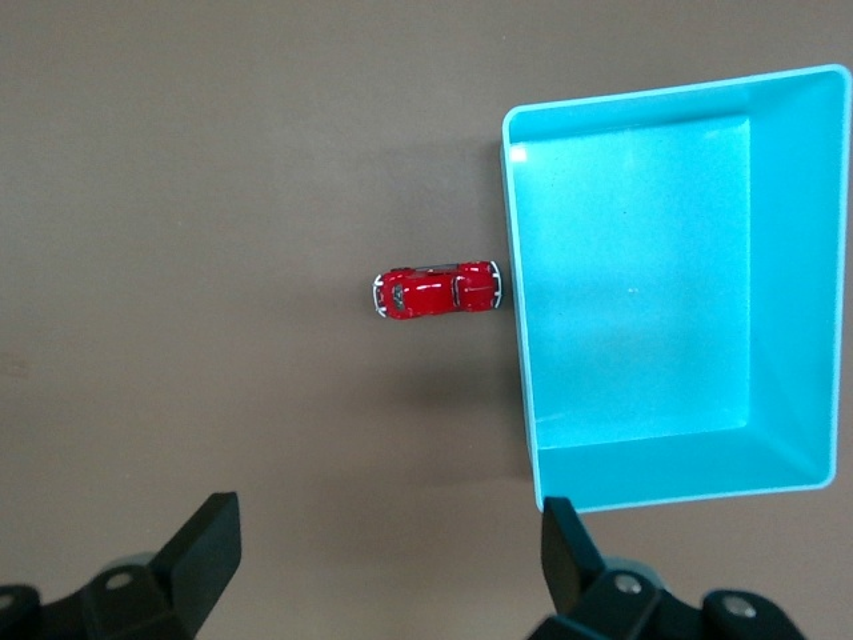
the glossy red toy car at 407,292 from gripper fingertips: 29.9 cm
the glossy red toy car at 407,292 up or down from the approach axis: up
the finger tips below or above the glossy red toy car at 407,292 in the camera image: below
